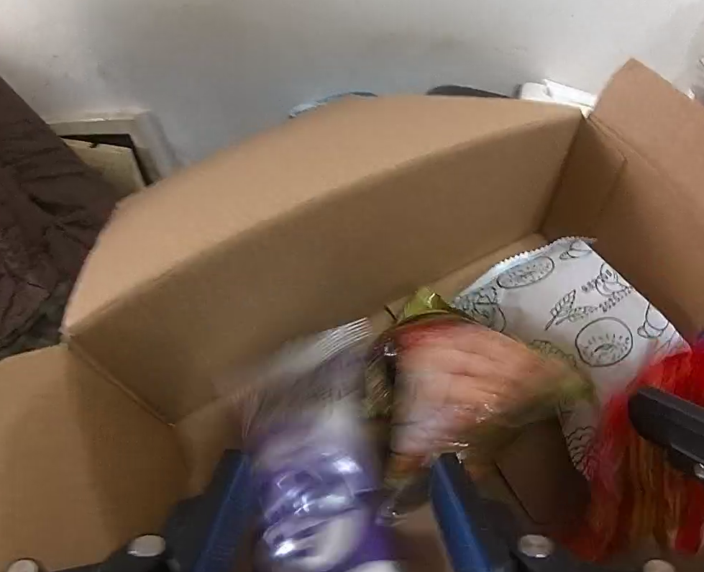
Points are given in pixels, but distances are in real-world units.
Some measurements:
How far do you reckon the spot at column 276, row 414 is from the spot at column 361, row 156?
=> approximately 10.4 cm
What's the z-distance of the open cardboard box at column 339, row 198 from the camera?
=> approximately 14.7 cm
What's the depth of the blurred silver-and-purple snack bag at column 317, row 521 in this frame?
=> approximately 11.9 cm
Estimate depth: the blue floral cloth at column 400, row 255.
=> This image doesn't seem to have a blue floral cloth in it.
